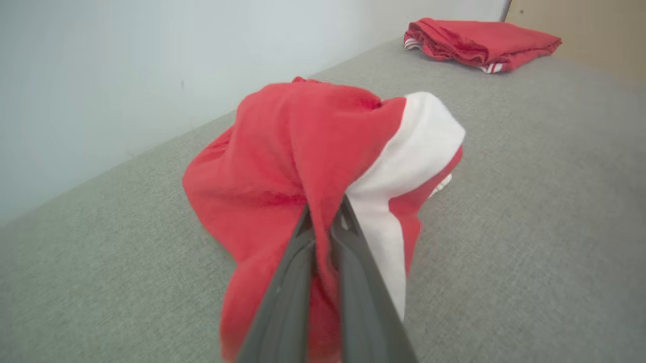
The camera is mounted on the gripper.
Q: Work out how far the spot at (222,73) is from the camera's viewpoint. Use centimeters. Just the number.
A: 42
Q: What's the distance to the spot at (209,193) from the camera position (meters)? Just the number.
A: 0.14
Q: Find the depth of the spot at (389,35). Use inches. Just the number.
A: 24
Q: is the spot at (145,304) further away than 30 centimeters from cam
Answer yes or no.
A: no
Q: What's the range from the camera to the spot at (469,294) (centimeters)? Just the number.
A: 13
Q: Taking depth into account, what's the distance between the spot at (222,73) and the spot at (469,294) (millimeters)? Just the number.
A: 458
